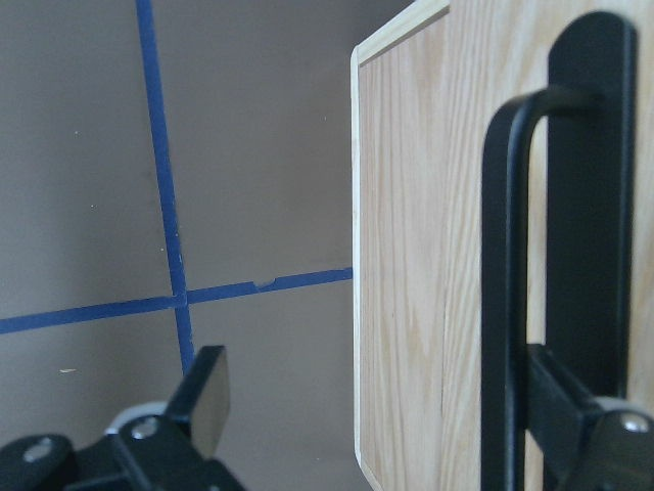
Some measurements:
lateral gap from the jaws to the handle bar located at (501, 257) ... Right 3.6 cm.
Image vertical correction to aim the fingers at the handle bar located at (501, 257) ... Up.
